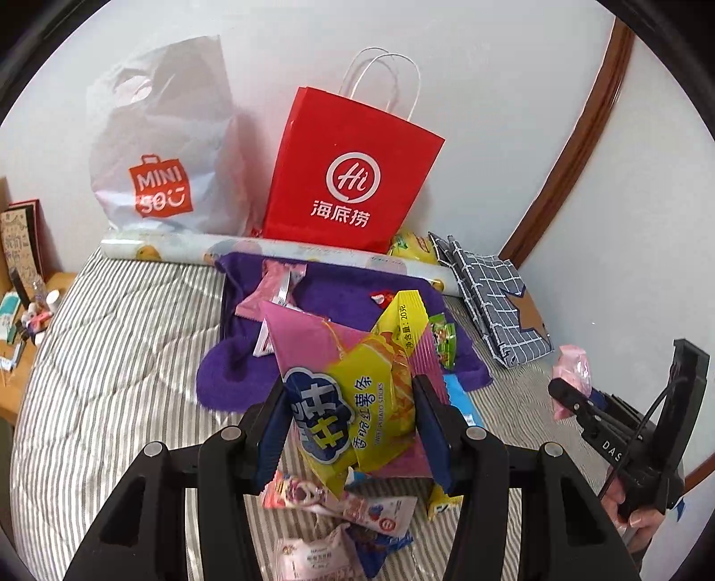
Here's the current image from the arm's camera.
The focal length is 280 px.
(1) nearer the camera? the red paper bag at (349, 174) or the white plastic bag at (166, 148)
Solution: white plastic bag
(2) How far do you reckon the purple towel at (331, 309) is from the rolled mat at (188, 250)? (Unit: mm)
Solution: 218
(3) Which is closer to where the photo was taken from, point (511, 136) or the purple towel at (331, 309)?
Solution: purple towel at (331, 309)
